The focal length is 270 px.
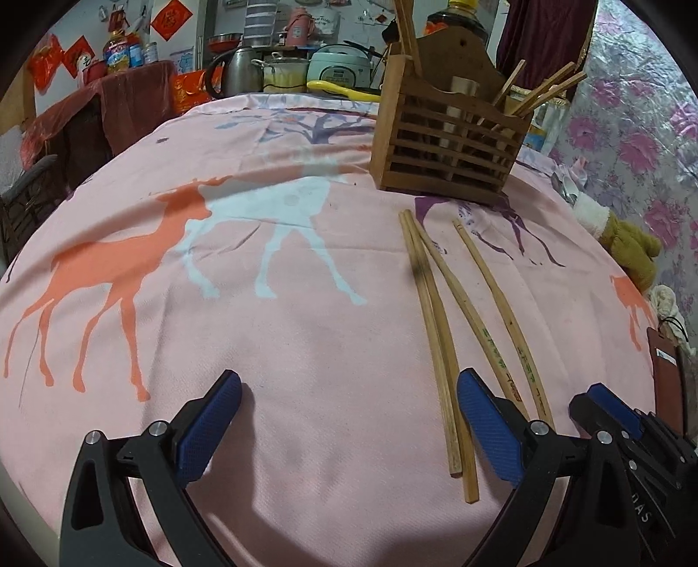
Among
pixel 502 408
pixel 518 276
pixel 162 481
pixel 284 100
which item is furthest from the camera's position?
pixel 284 100

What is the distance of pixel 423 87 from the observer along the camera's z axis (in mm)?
168

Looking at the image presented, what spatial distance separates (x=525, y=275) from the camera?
199mm

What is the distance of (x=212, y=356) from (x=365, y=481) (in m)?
0.091

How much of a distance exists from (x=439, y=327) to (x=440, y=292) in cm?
2.8

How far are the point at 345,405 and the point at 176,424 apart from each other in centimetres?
7.3

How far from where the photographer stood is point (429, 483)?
3.70 inches

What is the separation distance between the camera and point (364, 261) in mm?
177

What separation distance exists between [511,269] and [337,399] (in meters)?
0.181

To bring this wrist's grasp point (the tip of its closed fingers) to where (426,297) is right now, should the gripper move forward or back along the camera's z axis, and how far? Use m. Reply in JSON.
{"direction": "forward", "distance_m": 0.034}

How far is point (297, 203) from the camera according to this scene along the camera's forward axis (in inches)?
8.26

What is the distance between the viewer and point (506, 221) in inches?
9.74

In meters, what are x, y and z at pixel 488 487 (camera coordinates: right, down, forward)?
(0.067, 0.092, 0.093)

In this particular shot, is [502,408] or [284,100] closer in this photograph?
[502,408]

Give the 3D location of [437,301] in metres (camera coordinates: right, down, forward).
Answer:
(0.055, 0.003, 0.164)

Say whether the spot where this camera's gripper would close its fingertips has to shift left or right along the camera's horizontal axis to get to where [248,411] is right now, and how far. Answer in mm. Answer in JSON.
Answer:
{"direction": "left", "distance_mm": 45}

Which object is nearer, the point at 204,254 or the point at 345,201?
the point at 204,254

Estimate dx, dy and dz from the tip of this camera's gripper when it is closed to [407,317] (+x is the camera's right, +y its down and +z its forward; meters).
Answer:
(0.033, -0.023, 0.022)

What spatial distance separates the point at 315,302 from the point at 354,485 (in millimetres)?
97

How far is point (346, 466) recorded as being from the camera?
0.096 metres

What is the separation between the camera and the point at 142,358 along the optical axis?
0.351 feet

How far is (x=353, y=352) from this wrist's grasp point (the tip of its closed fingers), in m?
0.008

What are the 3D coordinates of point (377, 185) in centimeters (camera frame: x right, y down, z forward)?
(2.7, -11.0, 24.7)

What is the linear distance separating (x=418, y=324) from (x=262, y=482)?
0.379 feet

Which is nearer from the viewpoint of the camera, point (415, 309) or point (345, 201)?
point (415, 309)

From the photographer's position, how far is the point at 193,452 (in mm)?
64

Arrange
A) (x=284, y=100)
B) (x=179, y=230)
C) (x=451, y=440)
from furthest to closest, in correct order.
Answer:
(x=284, y=100)
(x=179, y=230)
(x=451, y=440)
